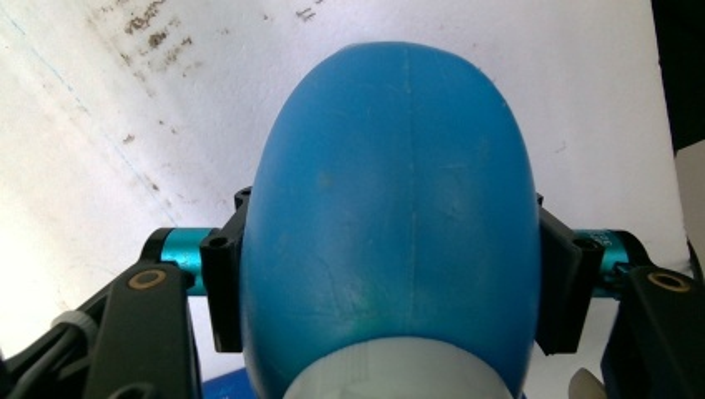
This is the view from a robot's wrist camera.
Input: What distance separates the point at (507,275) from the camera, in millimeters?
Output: 67 mm.
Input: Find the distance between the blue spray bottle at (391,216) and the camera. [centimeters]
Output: 6.5 cm.
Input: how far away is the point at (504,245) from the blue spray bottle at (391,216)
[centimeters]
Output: 2.2 cm.
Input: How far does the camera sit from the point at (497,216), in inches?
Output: 2.7 in.
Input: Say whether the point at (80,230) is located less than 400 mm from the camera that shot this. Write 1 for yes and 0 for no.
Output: 1
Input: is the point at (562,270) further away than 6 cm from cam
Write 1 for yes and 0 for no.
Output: 1
